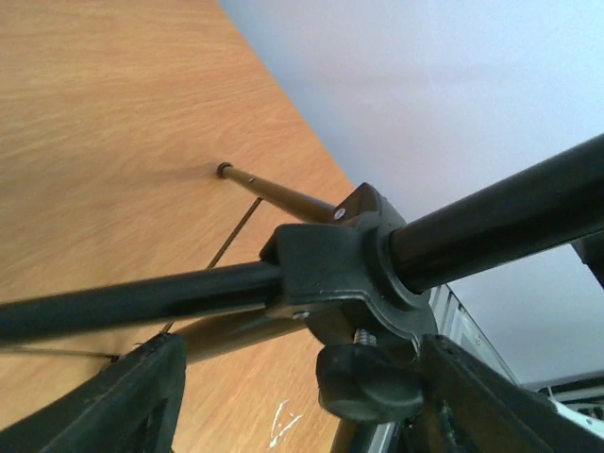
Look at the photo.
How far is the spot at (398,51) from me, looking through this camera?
Close to 53.4 cm.
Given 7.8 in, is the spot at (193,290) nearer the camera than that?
yes
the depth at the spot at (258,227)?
41.7 cm, roughly.
